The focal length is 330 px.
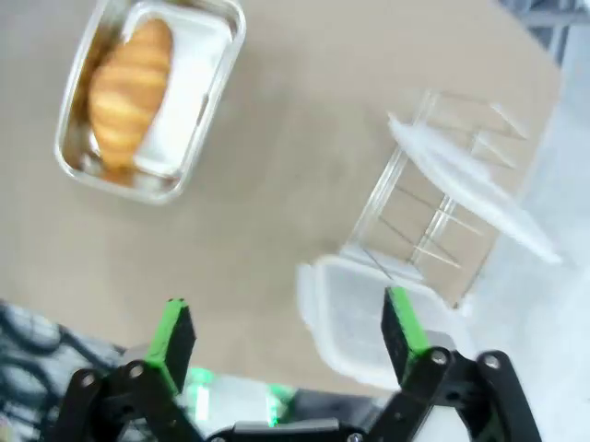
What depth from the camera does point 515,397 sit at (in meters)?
0.071

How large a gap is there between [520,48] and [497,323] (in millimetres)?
1331

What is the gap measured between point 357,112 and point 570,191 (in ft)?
4.471

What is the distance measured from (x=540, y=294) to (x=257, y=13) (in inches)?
56.31

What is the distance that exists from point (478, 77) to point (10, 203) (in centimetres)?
58.0

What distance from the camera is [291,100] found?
313mm

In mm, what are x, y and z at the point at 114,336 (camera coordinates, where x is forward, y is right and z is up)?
(360, -230, -138)

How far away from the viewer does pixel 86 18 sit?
0.800ft

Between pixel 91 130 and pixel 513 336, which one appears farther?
pixel 513 336

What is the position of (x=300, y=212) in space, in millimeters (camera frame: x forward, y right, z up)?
(353, 1, 15)

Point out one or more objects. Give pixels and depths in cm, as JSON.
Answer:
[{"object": "rack", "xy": [415, 212], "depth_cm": 38.1}]

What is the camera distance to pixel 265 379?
0.427 m

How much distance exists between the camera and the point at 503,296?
132.3cm

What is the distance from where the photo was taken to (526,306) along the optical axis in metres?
1.171

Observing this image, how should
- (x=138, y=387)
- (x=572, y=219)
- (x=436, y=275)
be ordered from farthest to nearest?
(x=572, y=219) → (x=436, y=275) → (x=138, y=387)

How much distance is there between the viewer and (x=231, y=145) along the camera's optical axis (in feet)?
1.039

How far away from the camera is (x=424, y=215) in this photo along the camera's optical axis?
38.4 cm

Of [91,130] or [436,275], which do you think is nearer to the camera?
[91,130]
